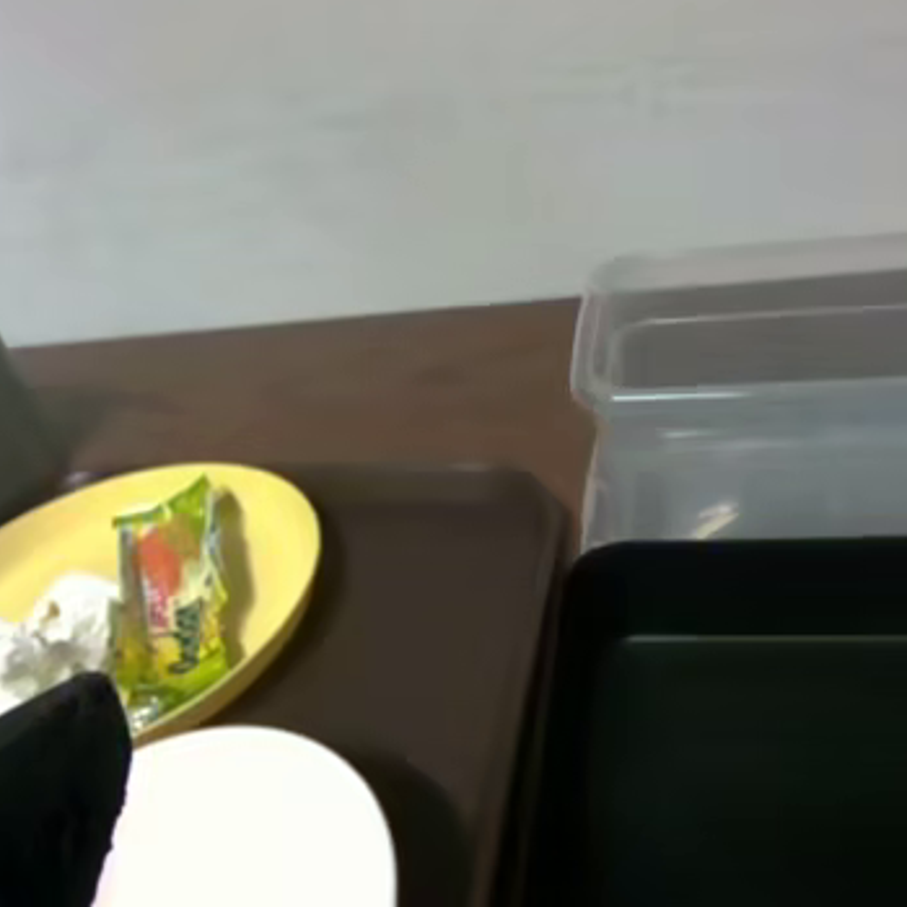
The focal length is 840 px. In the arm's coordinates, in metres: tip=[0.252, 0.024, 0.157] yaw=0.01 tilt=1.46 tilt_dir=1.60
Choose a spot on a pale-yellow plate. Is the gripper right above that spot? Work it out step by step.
Pale-yellow plate: at (55, 540)
Where the gripper would land: below the picture
Error right in the picture ≈ -0.256 m
Error up in the picture ≈ 0.262 m
Picture right, in the arm's axes = (cos(yaw), sin(yaw)) = (cos(0.01), sin(0.01)) = (1.000, 0.010)
Picture up, in the arm's axes = (-sin(yaw), cos(yaw)) = (-0.010, 1.000)
Move = error right · picture right + error up · picture up = -0.256 · (1.000, 0.010) + 0.262 · (-0.010, 1.000) = (-0.259, 0.259) m
Target = tip + move = (0.252, 0.024) + (-0.259, 0.259) = (-0.007, 0.283) m
Distance to move = √((-0.259)² + 0.259²) = 0.366 m
Lined up (within 0.02 m)? 0.366 ≥ 0.02, so no
